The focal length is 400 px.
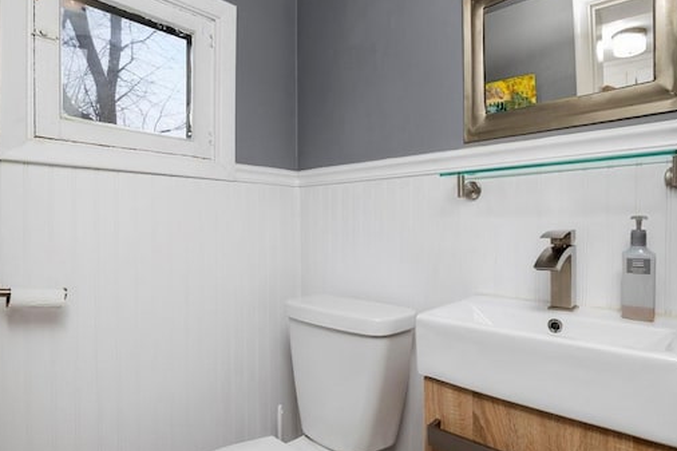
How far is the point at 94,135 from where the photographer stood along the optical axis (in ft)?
3.83

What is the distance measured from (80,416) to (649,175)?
1586 mm

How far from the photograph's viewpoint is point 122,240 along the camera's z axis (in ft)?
3.99

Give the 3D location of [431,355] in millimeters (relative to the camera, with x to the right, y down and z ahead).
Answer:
(204, 285, 878)

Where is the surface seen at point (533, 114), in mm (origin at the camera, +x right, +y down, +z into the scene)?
(522, -297, 1073)

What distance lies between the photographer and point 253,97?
61.1 inches

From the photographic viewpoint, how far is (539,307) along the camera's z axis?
40.0 inches

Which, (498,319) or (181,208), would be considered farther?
(181,208)

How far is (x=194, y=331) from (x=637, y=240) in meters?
1.30

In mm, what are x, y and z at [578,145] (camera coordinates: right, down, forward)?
(601, -201, 1000)

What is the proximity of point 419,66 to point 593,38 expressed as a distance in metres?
0.49

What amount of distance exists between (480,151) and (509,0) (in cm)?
42

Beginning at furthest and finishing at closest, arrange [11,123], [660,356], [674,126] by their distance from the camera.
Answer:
1. [11,123]
2. [674,126]
3. [660,356]

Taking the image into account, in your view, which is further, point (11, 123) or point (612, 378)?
point (11, 123)

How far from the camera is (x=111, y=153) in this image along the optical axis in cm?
119

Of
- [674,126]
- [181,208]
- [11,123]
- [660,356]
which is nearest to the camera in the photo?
[660,356]

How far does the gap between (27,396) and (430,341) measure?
1041 mm

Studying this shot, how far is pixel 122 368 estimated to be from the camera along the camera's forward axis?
3.99ft

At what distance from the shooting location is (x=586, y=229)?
3.25 ft

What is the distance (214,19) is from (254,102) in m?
0.31

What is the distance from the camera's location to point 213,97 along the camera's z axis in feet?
4.69

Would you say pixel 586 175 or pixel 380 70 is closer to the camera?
pixel 586 175

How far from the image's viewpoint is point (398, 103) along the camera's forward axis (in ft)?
4.48
